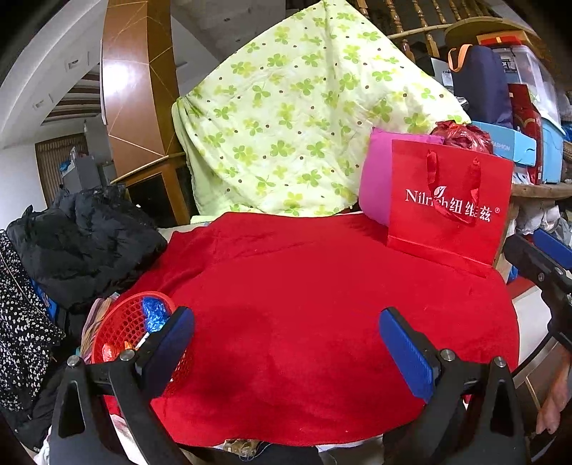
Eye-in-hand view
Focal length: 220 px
measured depth of the point at (312,321) = 18.3 inches.
range to the point at (137,333) = 16.6 inches.
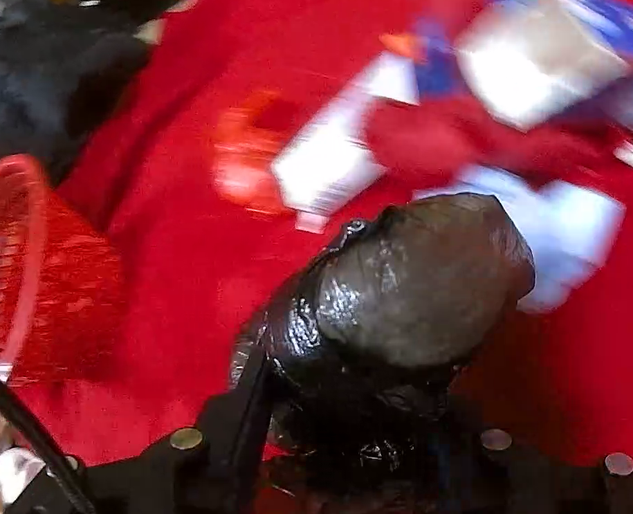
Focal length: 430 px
measured depth of the point at (371,412) = 3.5 inches.
range to the point at (298,456) = 4.1 inches.
